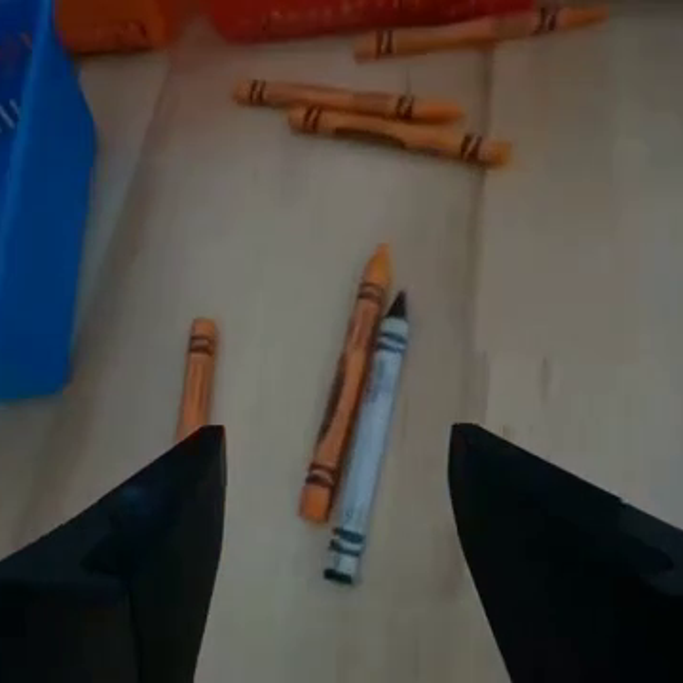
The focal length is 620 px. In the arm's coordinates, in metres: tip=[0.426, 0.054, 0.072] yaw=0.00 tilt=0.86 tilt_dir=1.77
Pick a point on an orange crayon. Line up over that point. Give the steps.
Orange crayon: pixel (323, 477)
Where the gripper would land: (377, 527)
Gap right in the image: about -0.014 m
Gap up in the image: about 0.013 m
Image right, in the arm's axes = (cos(yaw), sin(yaw)) = (cos(0.00), sin(0.00)) = (1.000, 0.000)
Image up, in the arm's axes = (-sin(yaw), cos(yaw)) = (0.000, 1.000)
Move = gap right * image right + gap up * image up = -0.014 * (1.000, 0.000) + 0.013 * (0.000, 1.000) = (-0.014, 0.013) m
Target = tip + move = (0.426, 0.054) + (-0.014, 0.013) = (0.412, 0.067) m
Length of the move = sqrt((-0.014)^2 + 0.013^2) = 0.019 m
Lined up already (within 0.02 m)? 0.019 < 0.02, so yes
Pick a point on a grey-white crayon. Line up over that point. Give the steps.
Grey-white crayon: pixel (365, 456)
Where the gripper would land: (377, 527)
Gap right in the image: about -0.002 m
Gap up in the image: about 0.019 m
Image right, in the arm's axes = (cos(yaw), sin(yaw)) = (cos(0.00), sin(0.00)) = (1.000, 0.000)
Image up, in the arm's axes = (-sin(yaw), cos(yaw)) = (0.000, 1.000)
Move = gap right * image right + gap up * image up = -0.002 * (1.000, 0.000) + 0.019 * (0.000, 1.000) = (-0.002, 0.019) m
Target = tip + move = (0.426, 0.054) + (-0.002, 0.019) = (0.424, 0.073) m
Length of the move = sqrt((-0.002)^2 + 0.019^2) = 0.019 m
Lined up already (within 0.02 m)? 0.019 < 0.02, so yes
